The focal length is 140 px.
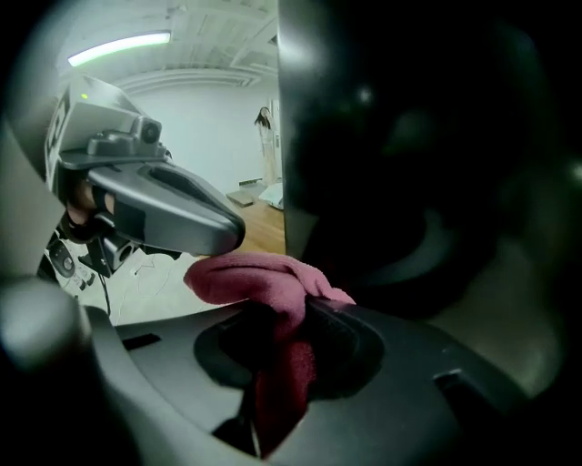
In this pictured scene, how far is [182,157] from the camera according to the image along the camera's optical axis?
2.025m

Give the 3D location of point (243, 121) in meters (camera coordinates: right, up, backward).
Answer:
(-0.967, 2.358, -2.462)

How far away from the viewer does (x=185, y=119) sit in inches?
68.78

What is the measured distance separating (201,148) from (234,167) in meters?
0.794

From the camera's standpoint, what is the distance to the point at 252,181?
3.236 meters

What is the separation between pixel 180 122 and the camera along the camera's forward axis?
1720 mm

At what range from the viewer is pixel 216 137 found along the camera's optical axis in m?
2.288

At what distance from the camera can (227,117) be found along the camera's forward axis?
2.233 meters

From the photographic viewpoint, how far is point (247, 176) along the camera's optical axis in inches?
121.92

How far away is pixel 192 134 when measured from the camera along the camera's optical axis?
1959mm

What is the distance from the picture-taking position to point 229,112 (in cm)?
219.5

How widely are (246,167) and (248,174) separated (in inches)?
7.11

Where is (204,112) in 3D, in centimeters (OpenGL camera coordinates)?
(-159.7, 224.6, -190.0)

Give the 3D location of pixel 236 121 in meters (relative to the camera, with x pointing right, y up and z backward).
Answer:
(-1.080, 2.305, -2.383)
